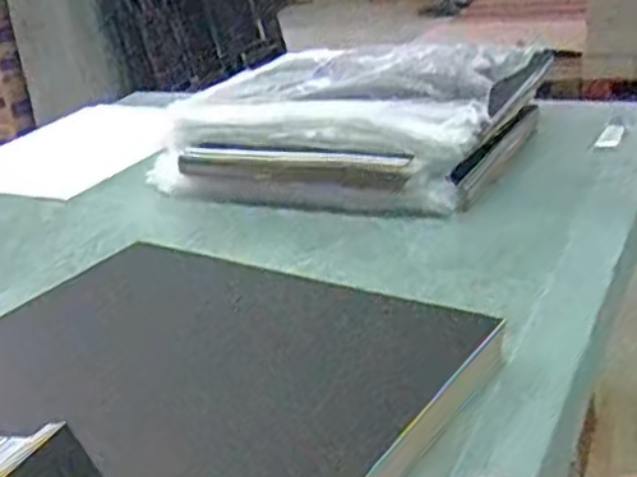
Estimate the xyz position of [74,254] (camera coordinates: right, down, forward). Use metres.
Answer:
(-0.345, 0.023, 1.195)

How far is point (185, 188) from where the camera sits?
136.2 cm

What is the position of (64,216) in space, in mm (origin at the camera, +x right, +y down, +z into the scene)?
(-412, -36, 1371)

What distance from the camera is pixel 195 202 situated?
136.4cm

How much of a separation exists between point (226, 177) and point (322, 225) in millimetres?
175

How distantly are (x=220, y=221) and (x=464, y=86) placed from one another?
0.437 m

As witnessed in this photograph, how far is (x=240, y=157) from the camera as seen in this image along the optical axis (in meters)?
1.300

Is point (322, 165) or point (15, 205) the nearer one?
point (322, 165)

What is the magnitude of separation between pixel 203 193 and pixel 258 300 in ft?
1.212

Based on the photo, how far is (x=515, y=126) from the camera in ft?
4.996

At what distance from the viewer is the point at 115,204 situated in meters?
1.405

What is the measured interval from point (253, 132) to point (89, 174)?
332 mm

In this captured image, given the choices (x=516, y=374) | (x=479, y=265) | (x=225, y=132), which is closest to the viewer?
(x=516, y=374)

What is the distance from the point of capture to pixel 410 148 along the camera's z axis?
1.131m

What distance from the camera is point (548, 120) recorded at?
4.742 ft

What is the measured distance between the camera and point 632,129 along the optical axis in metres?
1.304

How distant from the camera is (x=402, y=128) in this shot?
3.730 feet

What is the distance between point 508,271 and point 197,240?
1.830 feet

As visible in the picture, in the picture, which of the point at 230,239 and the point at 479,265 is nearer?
the point at 479,265

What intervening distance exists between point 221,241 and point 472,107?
0.463 metres

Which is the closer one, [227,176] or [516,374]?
[516,374]

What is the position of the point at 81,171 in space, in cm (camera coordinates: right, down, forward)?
(-40.6, -11.4, 144.4)

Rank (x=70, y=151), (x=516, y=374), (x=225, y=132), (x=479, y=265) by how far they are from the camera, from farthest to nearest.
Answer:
(x=70, y=151) > (x=225, y=132) > (x=479, y=265) > (x=516, y=374)
